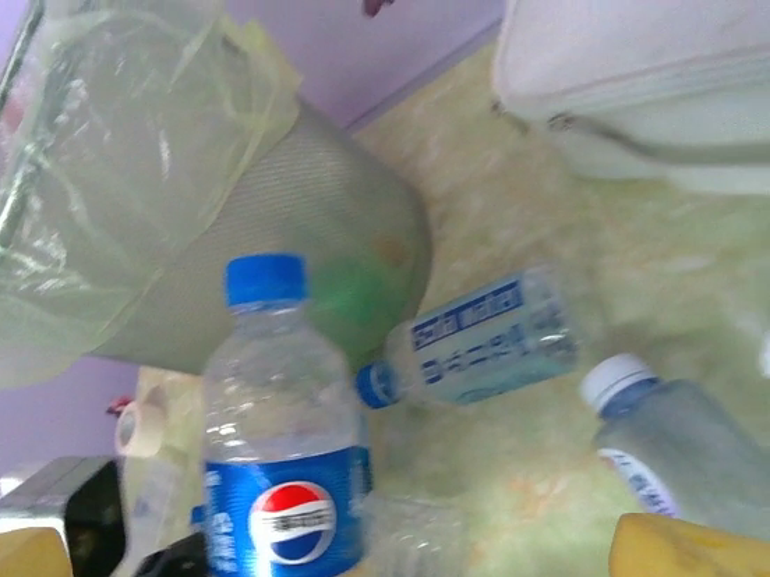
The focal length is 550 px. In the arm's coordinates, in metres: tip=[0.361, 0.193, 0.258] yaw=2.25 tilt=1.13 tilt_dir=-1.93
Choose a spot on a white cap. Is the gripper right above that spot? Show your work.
White cap: at (620, 370)
Spot straight below the gripper: (741, 573)
Gap right in the picture ≈ -0.012 m
Gap up in the picture ≈ 0.090 m
Picture right, in the arm's axes = (cos(yaw), sin(yaw)) = (cos(2.25), sin(2.25)) = (-0.628, 0.778)
Picture up, in the arm's axes = (-sin(yaw), cos(yaw)) = (-0.778, -0.628)
Move = gap right × picture right + gap up × picture up = -0.012 × (-0.628, 0.778) + 0.090 × (-0.778, -0.628) = (-0.062, -0.066) m
New position = tip + move = (0.361, 0.193) + (-0.062, -0.066) = (0.299, 0.127) m
Length of the move = √((-0.062)² + (-0.066)²) = 0.091 m
Lined up (within 0.02 m)? 0.091 ≥ 0.02, so no
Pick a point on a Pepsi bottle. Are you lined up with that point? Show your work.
Pepsi bottle: at (285, 480)
Spot straight below the gripper: (741, 573)
Gap right in the picture ≈ -0.068 m
Gap up in the picture ≈ 0.028 m
Picture right, in the arm's axes = (cos(yaw), sin(yaw)) = (cos(2.25), sin(2.25)) = (-0.628, 0.778)
Picture up, in the arm's axes = (-sin(yaw), cos(yaw)) = (-0.778, -0.628)
Move = gap right × picture right + gap up × picture up = -0.068 × (-0.628, 0.778) + 0.028 × (-0.778, -0.628) = (0.021, -0.070) m
New position = tip + move = (0.361, 0.193) + (0.021, -0.070) = (0.382, 0.123) m
Length of the move = √(0.021² + (-0.070)²) = 0.073 m
Lined up (within 0.02 m)? 0.073 ≥ 0.02, so no
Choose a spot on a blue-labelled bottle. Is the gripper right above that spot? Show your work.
Blue-labelled bottle: at (498, 340)
Spot straight below the gripper: (741, 573)
Gap right in the picture ≈ -0.062 m
Gap up in the picture ≈ 0.119 m
Picture right, in the arm's axes = (cos(yaw), sin(yaw)) = (cos(2.25), sin(2.25)) = (-0.628, 0.778)
Picture up, in the arm's axes = (-sin(yaw), cos(yaw)) = (-0.778, -0.628)
Move = gap right × picture right + gap up × picture up = -0.062 × (-0.628, 0.778) + 0.119 × (-0.778, -0.628) = (-0.054, -0.123) m
New position = tip + move = (0.361, 0.193) + (-0.054, -0.123) = (0.307, 0.070) m
Length of the move = √((-0.054)² + (-0.123)²) = 0.134 m
Lined up (within 0.02 m)? 0.134 ≥ 0.02, so no
